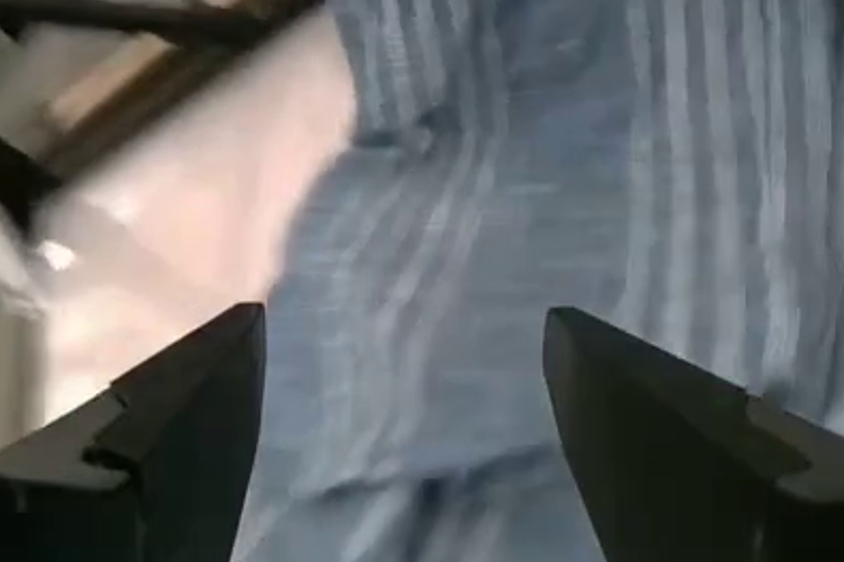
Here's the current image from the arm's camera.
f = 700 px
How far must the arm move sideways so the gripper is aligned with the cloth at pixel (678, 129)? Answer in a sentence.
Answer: The side offset from the fingertips to the cloth at pixel (678, 129) works out to 13.5cm to the right.
